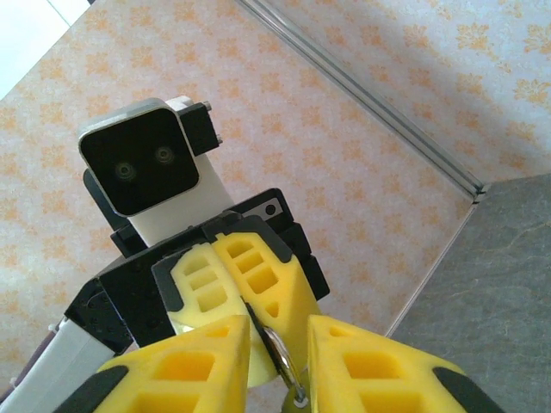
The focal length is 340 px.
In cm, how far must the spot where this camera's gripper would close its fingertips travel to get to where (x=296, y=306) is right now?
2.0

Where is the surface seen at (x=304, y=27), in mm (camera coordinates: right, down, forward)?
(56, -390, 742)

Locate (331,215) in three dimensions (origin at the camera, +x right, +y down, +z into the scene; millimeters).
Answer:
(121, 27, 774)

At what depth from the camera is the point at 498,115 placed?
1.942 ft

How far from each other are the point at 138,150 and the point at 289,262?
81 mm

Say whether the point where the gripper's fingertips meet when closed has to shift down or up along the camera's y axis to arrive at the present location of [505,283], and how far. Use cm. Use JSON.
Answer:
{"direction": "down", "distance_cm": 9.0}

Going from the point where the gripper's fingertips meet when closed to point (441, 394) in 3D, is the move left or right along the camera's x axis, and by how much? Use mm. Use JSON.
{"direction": "right", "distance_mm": 27}

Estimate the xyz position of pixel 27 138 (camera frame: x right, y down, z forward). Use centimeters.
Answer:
(-52.3, -13.7, 69.4)

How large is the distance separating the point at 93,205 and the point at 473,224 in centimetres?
79.6

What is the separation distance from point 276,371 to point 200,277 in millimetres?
47

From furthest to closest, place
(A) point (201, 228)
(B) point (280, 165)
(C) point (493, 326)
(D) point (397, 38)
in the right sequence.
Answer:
(B) point (280, 165)
(D) point (397, 38)
(C) point (493, 326)
(A) point (201, 228)

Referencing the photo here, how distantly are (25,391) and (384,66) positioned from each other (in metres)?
0.73

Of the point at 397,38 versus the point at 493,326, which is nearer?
the point at 493,326

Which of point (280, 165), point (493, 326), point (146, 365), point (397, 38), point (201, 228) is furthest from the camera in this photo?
point (280, 165)

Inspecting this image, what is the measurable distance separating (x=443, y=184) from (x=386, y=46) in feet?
1.21

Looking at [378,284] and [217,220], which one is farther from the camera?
[378,284]

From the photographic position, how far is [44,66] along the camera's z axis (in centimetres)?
70.4

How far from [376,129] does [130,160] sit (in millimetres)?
732

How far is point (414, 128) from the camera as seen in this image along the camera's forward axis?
2.551 ft

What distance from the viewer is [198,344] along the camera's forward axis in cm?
7.2

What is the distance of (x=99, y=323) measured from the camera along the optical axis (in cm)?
25.7

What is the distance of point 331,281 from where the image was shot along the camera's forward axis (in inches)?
30.21

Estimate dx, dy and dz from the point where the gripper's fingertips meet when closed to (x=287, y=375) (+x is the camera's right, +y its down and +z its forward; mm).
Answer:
(2, 16, 5)

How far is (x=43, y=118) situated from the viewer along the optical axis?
70.0cm

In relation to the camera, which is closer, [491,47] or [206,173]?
[206,173]

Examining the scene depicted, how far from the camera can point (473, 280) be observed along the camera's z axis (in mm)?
586

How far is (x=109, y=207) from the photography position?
0.791 ft
